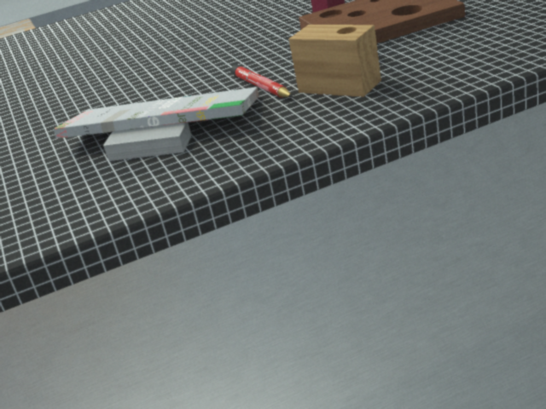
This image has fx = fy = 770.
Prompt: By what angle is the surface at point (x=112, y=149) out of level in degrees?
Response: Roughly 89 degrees

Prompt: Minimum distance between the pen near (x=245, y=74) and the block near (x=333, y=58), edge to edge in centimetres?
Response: Roughly 1.0 centimetres

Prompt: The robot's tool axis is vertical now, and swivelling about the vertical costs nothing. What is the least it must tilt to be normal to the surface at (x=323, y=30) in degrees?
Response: Roughly 0 degrees

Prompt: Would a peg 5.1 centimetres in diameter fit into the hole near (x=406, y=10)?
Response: No

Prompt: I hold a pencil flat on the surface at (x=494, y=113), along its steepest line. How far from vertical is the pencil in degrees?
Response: Roughly 0 degrees

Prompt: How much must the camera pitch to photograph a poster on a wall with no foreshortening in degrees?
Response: Roughly 30 degrees

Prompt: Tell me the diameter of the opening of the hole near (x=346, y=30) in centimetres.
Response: Roughly 1.8 centimetres

